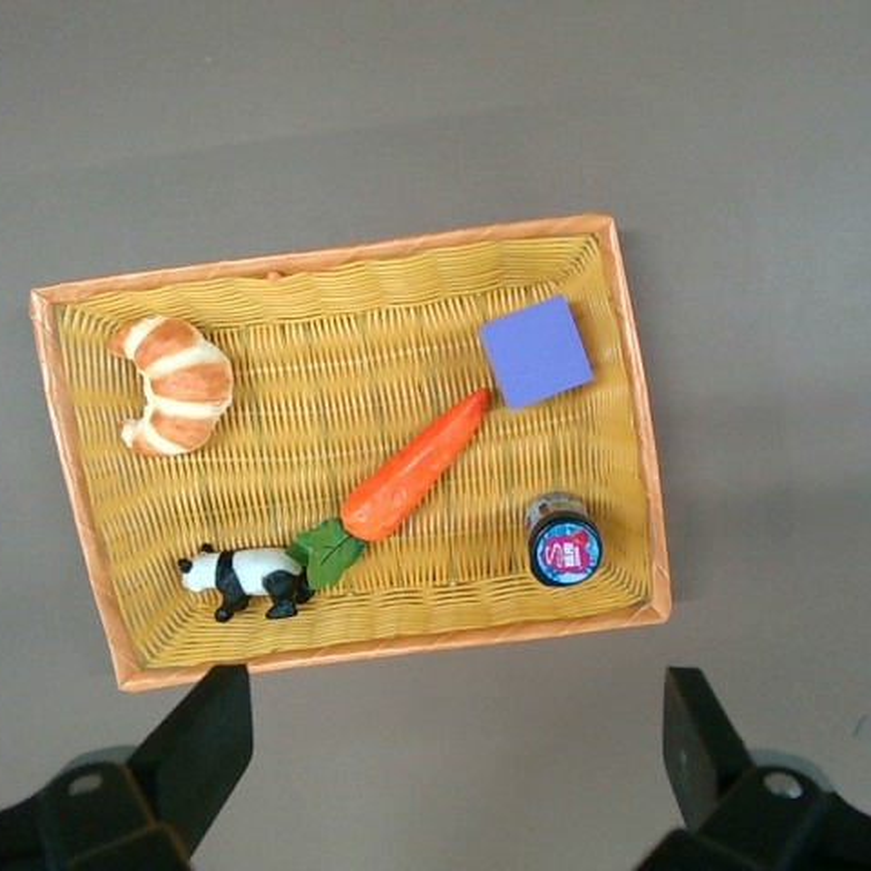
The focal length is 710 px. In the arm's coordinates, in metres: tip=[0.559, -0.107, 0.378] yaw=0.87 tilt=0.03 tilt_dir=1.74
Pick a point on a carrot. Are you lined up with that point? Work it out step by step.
Carrot: pixel (372, 512)
Where the gripper would land: (479, 493)
Error right in the picture: about -0.075 m
Error up in the picture: about -0.007 m
Picture right, in the arm's axes = (cos(yaw), sin(yaw)) = (cos(0.87), sin(0.87)) = (0.645, 0.764)
Picture up, in the arm's axes = (-sin(yaw), cos(yaw)) = (-0.764, 0.645)
Move = error right * picture right + error up * picture up = -0.075 * (0.645, 0.764) + (-0.007) * (-0.764, 0.645) = (-0.043, -0.062) m
Goal = tip + move = (0.559, -0.107) + (-0.043, -0.062) = (0.516, -0.169) m
Distance to move = sqrt((-0.043)^2 + (-0.062)^2) = 0.075 m
Lined up (within 0.02 m)? 0.075 >= 0.02, so no
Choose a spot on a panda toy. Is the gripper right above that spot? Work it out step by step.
Panda toy: pixel (260, 570)
Where the gripper would land: (479, 493)
Error right in the picture: about -0.160 m
Error up in the picture: about -0.050 m
Picture right, in the arm's axes = (cos(yaw), sin(yaw)) = (cos(0.87), sin(0.87)) = (0.645, 0.764)
Picture up, in the arm's axes = (-sin(yaw), cos(yaw)) = (-0.764, 0.645)
Move = error right * picture right + error up * picture up = -0.160 * (0.645, 0.764) + (-0.050) * (-0.764, 0.645) = (-0.065, -0.154) m
Goal = tip + move = (0.559, -0.107) + (-0.065, -0.154) = (0.494, -0.261) m
Distance to move = sqrt((-0.065)^2 + (-0.154)^2) = 0.167 m
Lined up (within 0.02 m)? 0.167 >= 0.02, so no
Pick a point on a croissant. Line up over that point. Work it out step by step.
Croissant: pixel (187, 372)
Where the gripper would land: (479, 493)
Error right in the picture: about -0.197 m
Error up in the picture: about 0.093 m
Picture right, in the arm's axes = (cos(yaw), sin(yaw)) = (cos(0.87), sin(0.87)) = (0.645, 0.764)
Picture up, in the arm's axes = (-sin(yaw), cos(yaw)) = (-0.764, 0.645)
Move = error right * picture right + error up * picture up = -0.197 * (0.645, 0.764) + 0.093 * (-0.764, 0.645) = (-0.198, -0.091) m
Goal = tip + move = (0.559, -0.107) + (-0.198, -0.091) = (0.361, -0.198) m
Distance to move = sqrt((-0.198)^2 + (-0.091)^2) = 0.218 m
Lined up already (within 0.02 m)? 0.218 >= 0.02, so no
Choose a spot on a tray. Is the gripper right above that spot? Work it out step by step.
Tray: pixel (352, 343)
Where the gripper would land: (479, 493)
Error right in the picture: about -0.092 m
Error up in the picture: about 0.114 m
Picture right, in the arm's axes = (cos(yaw), sin(yaw)) = (cos(0.87), sin(0.87)) = (0.645, 0.764)
Picture up, in the arm's axes = (-sin(yaw), cos(yaw)) = (-0.764, 0.645)
Move = error right * picture right + error up * picture up = -0.092 * (0.645, 0.764) + 0.114 * (-0.764, 0.645) = (-0.146, 0.003) m
Goal = tip + move = (0.559, -0.107) + (-0.146, 0.003) = (0.413, -0.104) m
Distance to move = sqrt((-0.146)^2 + 0.003^2) = 0.146 m
Lined up (within 0.02 m)? 0.146 >= 0.02, so no
